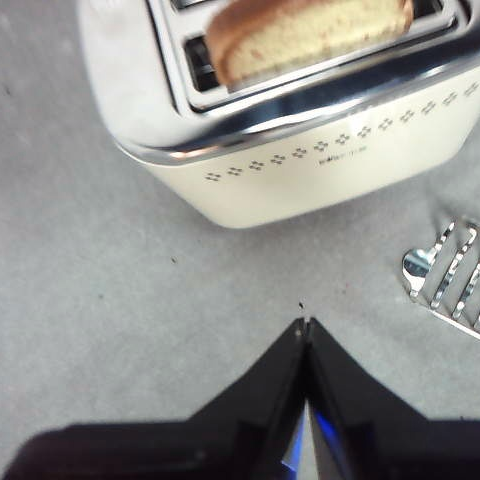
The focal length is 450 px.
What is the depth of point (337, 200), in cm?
38.0
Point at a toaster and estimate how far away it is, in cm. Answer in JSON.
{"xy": [308, 139], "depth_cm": 25.0}
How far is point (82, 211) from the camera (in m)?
0.44
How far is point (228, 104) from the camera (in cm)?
23.6
